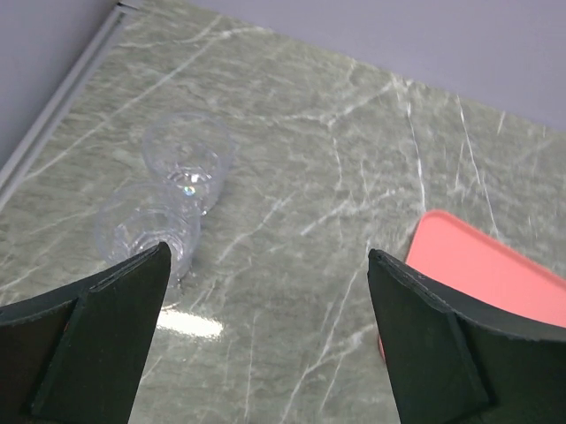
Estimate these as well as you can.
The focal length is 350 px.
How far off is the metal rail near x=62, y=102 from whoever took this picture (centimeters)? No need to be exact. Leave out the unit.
43

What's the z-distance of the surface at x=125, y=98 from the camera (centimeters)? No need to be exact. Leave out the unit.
44

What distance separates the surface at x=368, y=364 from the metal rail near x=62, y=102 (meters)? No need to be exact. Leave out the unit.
0.48

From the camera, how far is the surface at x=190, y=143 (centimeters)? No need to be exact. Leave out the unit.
43

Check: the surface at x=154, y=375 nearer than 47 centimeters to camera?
yes

